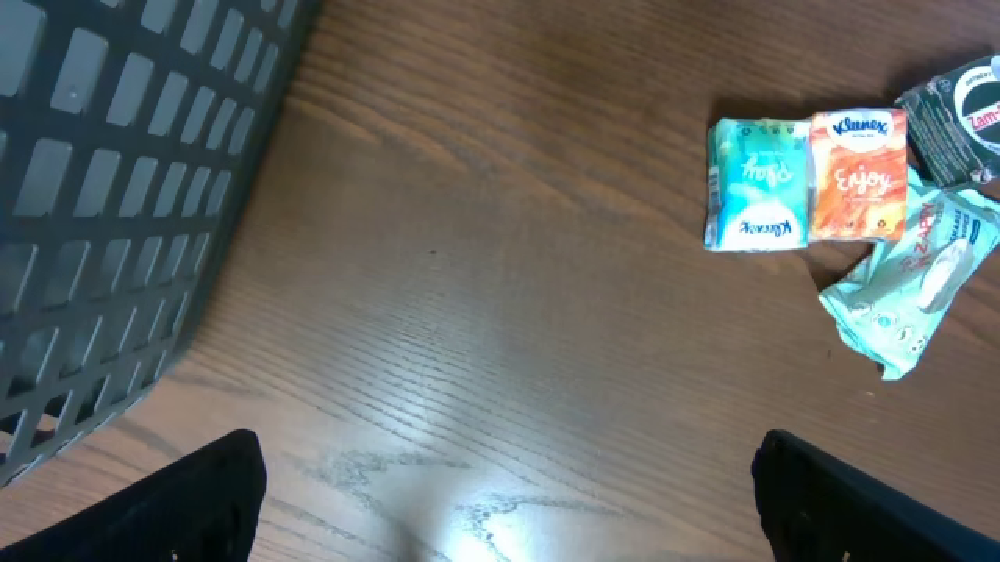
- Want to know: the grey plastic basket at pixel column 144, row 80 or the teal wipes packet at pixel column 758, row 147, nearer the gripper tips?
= grey plastic basket
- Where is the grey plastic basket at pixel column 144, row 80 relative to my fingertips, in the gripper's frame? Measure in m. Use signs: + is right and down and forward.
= [-0.131, -0.058, 0.126]
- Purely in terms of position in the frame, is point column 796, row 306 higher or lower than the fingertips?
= higher
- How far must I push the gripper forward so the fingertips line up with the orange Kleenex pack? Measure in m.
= 0.218
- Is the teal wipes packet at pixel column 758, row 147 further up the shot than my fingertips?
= yes
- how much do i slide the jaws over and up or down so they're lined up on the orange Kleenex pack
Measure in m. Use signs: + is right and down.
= [0.196, -0.023]
